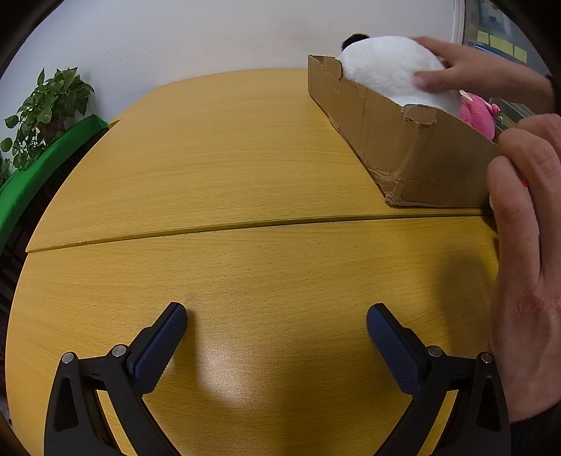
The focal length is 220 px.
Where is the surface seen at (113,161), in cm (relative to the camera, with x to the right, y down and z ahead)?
(-23.1, -11.0, 22.6)

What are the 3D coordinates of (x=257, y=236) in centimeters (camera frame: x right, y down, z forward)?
(-1.3, -0.1, 15.1)

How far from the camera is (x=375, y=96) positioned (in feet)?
0.46

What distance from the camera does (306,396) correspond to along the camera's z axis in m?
0.09

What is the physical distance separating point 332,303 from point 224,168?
157 mm

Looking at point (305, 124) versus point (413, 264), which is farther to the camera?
point (305, 124)

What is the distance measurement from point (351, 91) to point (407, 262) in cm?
17.9

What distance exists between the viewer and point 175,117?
29.9 centimetres

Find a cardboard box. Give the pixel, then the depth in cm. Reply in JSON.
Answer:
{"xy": [396, 133], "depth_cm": 13.2}

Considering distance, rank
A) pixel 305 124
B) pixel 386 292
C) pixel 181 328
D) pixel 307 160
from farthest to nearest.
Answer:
pixel 305 124, pixel 307 160, pixel 386 292, pixel 181 328

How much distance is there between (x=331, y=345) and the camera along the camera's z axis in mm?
107

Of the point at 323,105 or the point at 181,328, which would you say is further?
the point at 323,105

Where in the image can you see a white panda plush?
(389, 70)

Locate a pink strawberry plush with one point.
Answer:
(479,118)

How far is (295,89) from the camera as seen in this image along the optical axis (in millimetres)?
385

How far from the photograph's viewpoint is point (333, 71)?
0.657 ft

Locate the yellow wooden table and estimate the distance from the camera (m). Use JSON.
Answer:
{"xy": [228, 175], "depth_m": 0.191}

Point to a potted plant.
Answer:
(46,112)

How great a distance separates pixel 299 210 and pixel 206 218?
0.07 m

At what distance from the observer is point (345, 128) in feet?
0.74

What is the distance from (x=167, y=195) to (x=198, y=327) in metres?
0.12

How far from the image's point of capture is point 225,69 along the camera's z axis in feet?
2.00
